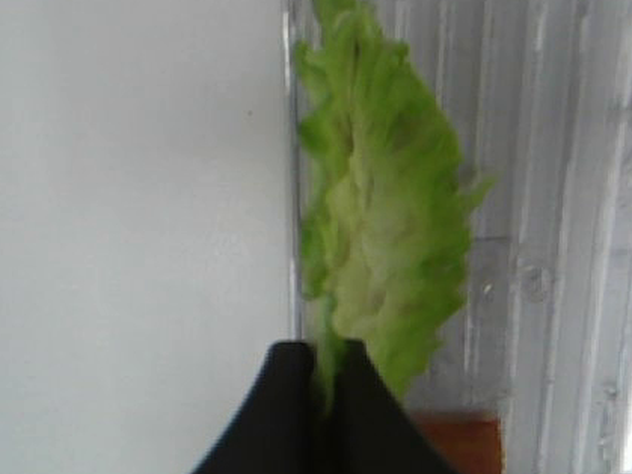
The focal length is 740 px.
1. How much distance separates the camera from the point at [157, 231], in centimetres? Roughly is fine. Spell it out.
Twenty centimetres.
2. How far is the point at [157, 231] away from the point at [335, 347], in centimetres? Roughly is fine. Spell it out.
Ten centimetres.
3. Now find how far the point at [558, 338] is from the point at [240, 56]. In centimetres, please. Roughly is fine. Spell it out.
Twelve centimetres.
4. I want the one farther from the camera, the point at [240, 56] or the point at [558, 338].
The point at [558, 338].
